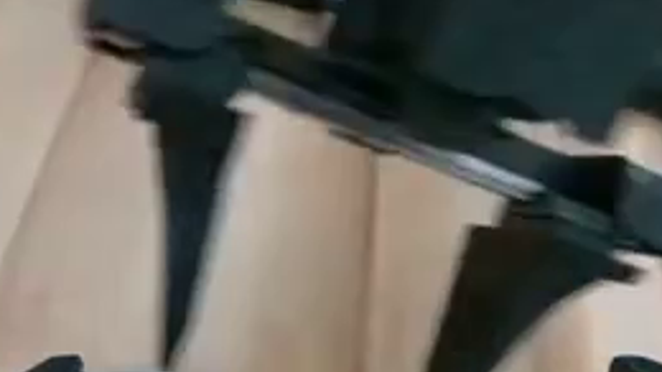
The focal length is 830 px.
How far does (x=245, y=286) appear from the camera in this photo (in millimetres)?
310

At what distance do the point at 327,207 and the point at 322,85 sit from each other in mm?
135

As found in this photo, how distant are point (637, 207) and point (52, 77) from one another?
244 mm

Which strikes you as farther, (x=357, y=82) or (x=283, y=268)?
(x=283, y=268)

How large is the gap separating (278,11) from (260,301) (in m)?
0.172

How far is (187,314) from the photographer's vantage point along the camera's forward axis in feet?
0.709

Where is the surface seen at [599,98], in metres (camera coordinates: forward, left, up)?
(0.182, -0.057, 0.018)

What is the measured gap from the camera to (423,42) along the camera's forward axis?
18.9cm

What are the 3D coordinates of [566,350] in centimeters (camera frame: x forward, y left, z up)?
(33.2, -9.3, -6.6)

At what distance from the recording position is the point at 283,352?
11.59 inches

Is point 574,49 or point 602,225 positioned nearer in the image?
point 574,49

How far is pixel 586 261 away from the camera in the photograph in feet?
0.753

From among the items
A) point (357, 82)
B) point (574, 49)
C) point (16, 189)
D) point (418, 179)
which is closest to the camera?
point (574, 49)

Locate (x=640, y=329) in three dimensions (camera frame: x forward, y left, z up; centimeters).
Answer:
(35.0, -12.9, -6.1)

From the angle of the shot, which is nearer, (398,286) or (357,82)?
(357,82)

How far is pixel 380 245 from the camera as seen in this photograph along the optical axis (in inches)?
13.43

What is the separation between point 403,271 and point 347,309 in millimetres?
33

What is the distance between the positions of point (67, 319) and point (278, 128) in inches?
5.28

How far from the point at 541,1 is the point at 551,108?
0.077 feet

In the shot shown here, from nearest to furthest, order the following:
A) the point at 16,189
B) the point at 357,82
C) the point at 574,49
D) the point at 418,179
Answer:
the point at 574,49
the point at 357,82
the point at 16,189
the point at 418,179

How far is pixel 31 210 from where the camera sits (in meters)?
0.305

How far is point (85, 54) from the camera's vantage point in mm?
366

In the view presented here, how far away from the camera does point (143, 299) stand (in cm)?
29.3
